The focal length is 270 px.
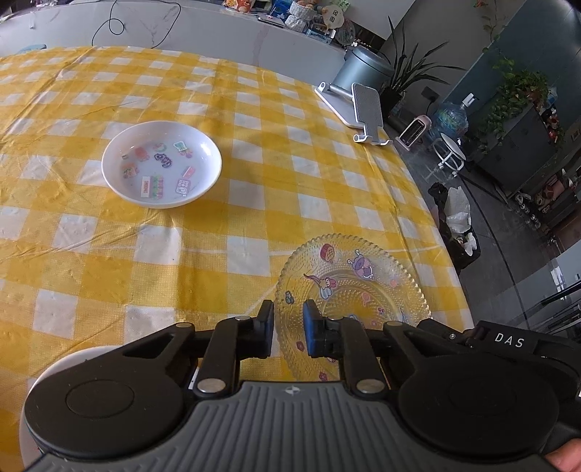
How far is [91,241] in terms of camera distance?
142 mm

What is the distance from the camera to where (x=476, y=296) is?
104.7 cm

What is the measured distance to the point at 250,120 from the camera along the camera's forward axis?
0.279 metres

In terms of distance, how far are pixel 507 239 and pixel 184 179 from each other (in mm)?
2411

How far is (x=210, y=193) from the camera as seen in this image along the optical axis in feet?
0.665

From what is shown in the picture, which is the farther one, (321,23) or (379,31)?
(379,31)

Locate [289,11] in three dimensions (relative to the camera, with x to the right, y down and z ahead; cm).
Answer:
(-0.8, -122.7, 105.2)

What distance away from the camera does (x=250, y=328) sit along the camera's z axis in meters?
0.103

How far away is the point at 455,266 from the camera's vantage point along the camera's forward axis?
2.394 feet

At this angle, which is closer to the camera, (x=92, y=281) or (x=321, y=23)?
(x=92, y=281)

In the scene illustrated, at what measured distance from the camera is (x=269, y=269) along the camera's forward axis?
0.189m

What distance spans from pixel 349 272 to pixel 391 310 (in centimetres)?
4.9

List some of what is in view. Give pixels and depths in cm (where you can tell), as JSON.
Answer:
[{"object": "white phone stand", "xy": [367, 112], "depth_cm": 35.4}, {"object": "white bowl", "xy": [161, 163], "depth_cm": 19.2}, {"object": "glass plate", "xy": [358, 286]}, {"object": "yellow checked tablecloth", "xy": [225, 203], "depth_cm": 20.4}]

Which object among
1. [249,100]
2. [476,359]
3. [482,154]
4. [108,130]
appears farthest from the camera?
[482,154]

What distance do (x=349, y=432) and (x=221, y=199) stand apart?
18.8cm

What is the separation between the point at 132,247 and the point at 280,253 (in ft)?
0.345

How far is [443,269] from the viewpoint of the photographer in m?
0.284

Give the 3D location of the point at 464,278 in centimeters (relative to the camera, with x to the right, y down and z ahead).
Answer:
(80.1, 16.7, 106.6)
